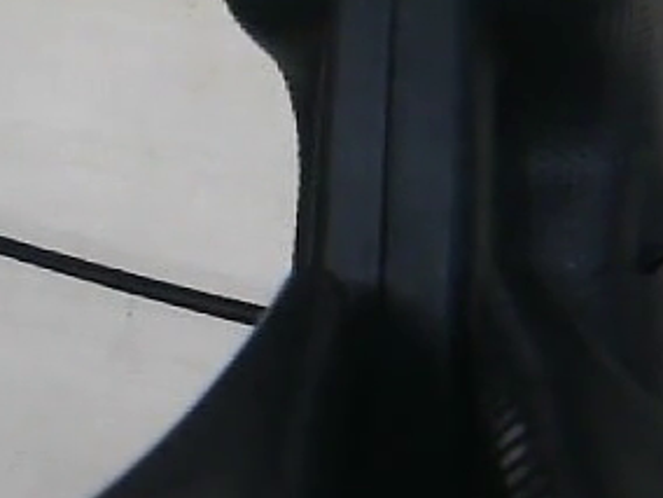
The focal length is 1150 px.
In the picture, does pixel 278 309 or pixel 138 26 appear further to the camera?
pixel 138 26

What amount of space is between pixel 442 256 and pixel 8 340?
0.308 meters

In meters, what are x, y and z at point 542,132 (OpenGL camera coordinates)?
(0.024, 0.013, -0.131)

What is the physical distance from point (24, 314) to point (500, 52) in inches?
11.77

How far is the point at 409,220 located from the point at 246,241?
0.259 m

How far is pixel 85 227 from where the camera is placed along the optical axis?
38.5cm

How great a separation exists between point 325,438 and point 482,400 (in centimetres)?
2.0

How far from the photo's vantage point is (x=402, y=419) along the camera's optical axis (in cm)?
10.4

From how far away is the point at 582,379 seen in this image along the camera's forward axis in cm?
9.2

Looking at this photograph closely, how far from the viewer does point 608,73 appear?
0.122 metres

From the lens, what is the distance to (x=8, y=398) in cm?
38.7

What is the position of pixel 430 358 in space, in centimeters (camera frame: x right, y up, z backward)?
(0.9, -1.0, -10.4)

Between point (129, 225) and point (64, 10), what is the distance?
0.274ft

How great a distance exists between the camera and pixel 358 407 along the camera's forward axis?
0.108 meters

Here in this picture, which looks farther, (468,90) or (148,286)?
(148,286)

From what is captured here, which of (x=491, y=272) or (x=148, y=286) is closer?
(x=491, y=272)

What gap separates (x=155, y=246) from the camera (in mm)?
375

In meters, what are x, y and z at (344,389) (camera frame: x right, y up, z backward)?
(0.001, -0.012, -0.099)

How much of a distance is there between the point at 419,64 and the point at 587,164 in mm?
34

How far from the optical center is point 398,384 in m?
0.105

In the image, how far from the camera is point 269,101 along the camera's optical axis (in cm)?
36.7
